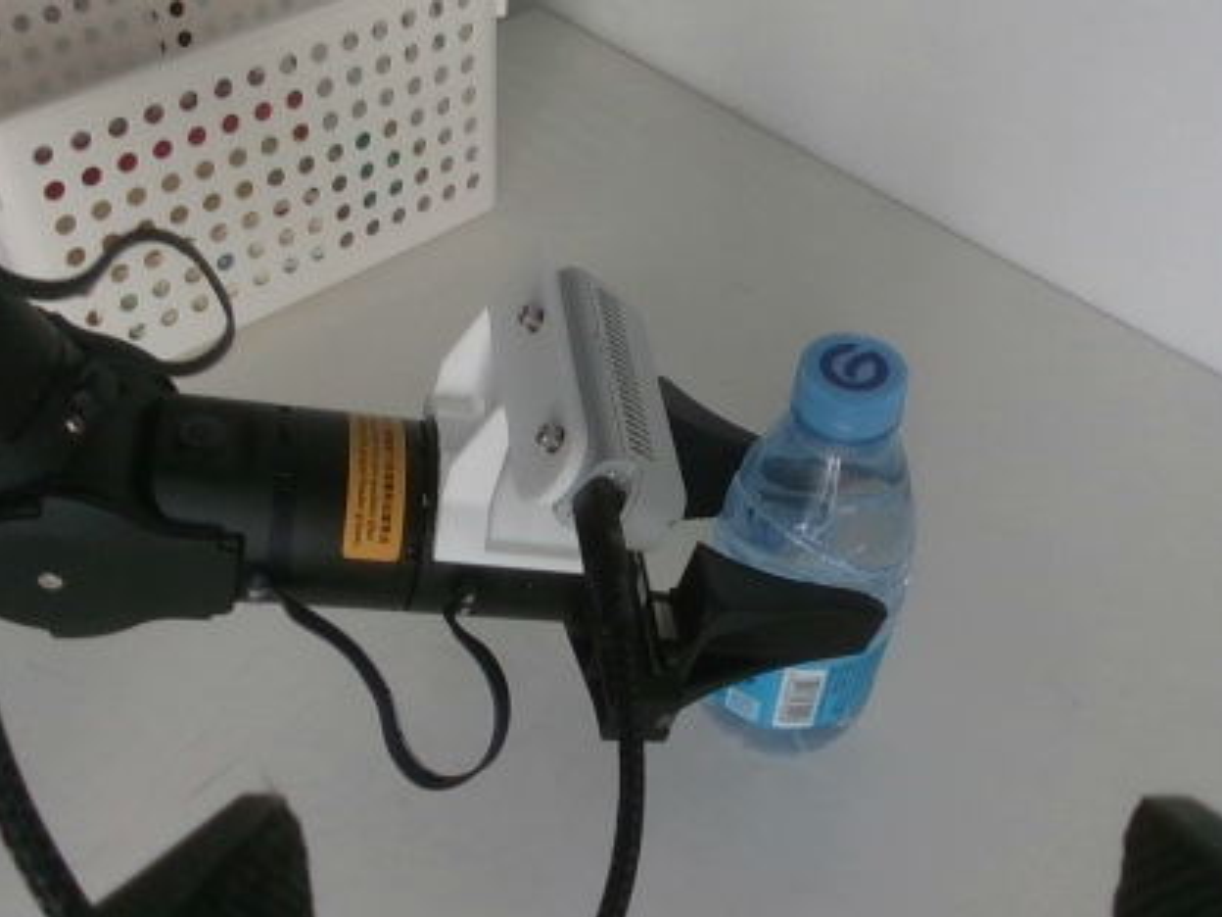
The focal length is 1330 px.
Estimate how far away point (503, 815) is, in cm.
46.4
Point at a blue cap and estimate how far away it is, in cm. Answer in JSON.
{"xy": [856, 371], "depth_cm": 37.9}
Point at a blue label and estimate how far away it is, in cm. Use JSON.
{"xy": [809, 695], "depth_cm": 44.3}
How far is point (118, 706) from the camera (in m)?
0.492
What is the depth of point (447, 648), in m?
0.514
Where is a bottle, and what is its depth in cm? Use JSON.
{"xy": [815, 524], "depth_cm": 39.7}
